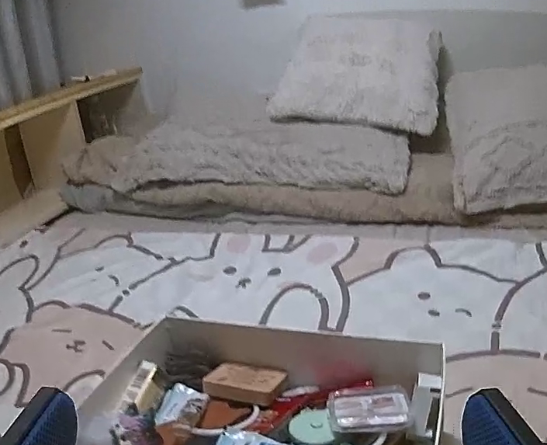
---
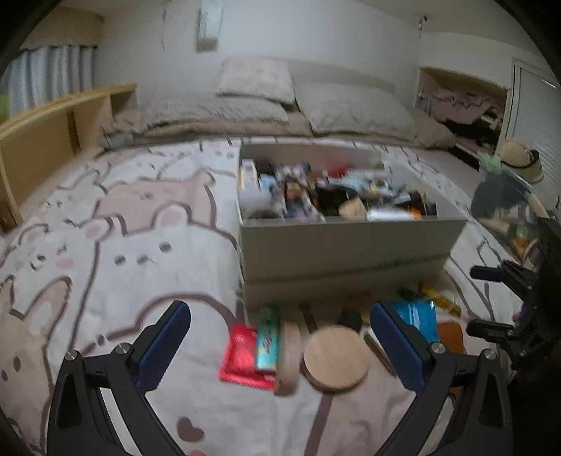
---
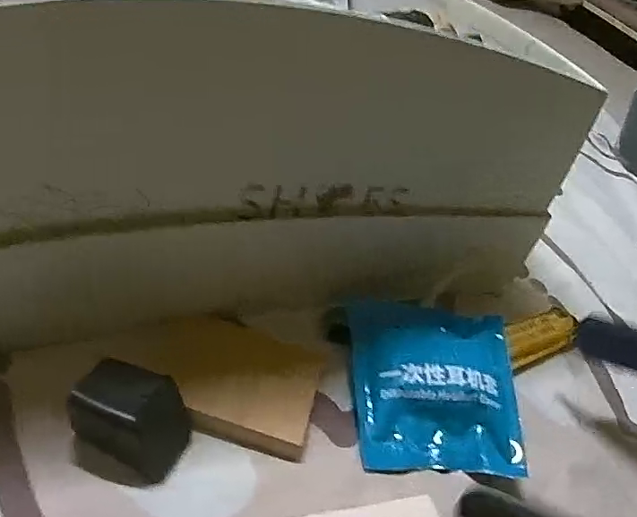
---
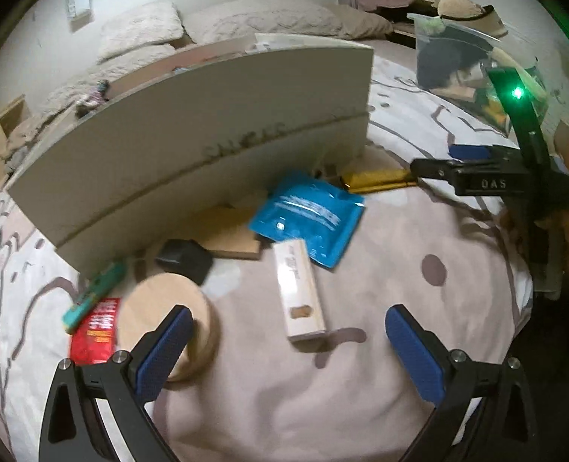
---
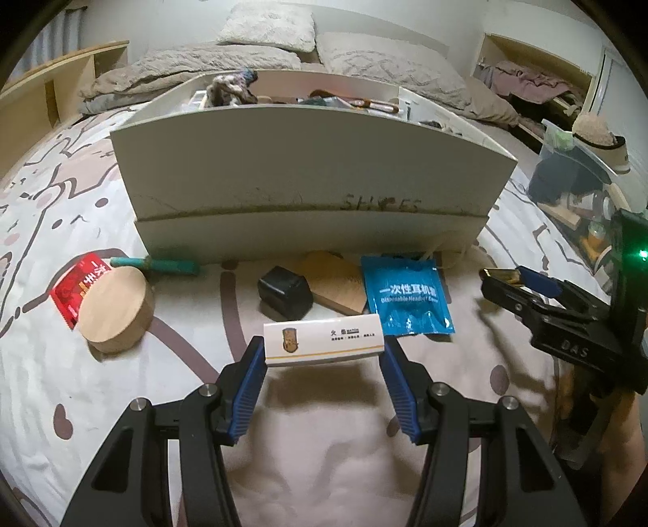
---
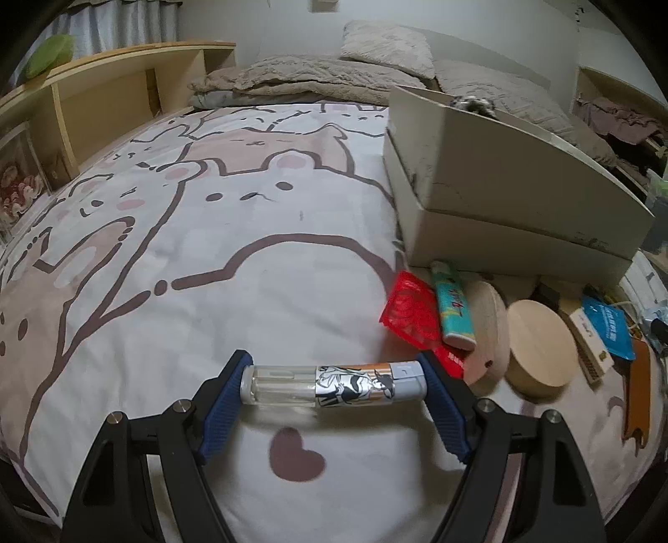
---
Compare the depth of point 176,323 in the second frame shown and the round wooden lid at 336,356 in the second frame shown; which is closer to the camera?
Point 176,323 in the second frame shown
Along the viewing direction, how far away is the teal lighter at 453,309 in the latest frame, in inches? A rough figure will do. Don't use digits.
Five inches
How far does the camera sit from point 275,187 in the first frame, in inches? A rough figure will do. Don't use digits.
Thirty-nine inches
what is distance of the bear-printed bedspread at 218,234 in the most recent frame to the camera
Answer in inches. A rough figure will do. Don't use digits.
Eight inches
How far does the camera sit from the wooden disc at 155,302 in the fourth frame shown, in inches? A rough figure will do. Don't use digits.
Five inches
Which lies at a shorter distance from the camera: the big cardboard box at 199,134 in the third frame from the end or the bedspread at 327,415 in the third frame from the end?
The bedspread
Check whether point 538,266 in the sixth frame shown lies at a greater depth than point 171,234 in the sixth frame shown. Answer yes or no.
No
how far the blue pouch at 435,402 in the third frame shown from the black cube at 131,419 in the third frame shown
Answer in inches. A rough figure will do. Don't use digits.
Four inches
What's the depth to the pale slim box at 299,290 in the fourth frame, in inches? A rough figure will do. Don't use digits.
Five inches
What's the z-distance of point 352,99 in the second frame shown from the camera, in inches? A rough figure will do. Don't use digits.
Thirty-five inches
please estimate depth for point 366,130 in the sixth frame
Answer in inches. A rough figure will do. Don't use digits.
Eighteen inches
